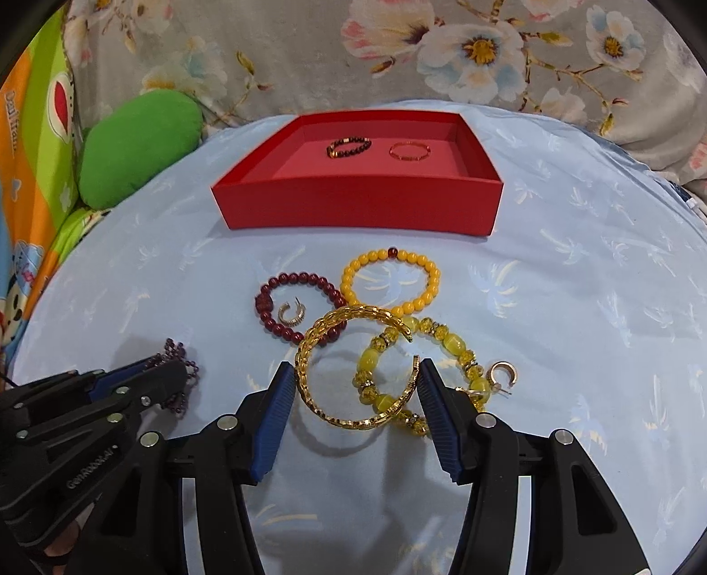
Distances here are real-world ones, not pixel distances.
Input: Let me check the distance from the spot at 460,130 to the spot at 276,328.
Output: 34.5 cm
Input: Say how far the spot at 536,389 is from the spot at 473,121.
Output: 41.6 cm
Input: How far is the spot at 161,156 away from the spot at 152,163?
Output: 2.5 cm
